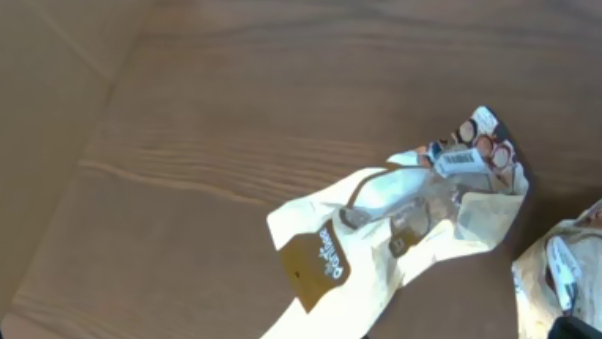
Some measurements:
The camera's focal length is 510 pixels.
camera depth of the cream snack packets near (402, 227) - 0.420 meters
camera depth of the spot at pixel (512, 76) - 0.496 meters
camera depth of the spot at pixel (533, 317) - 0.386 meters
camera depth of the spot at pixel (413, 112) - 0.514 meters
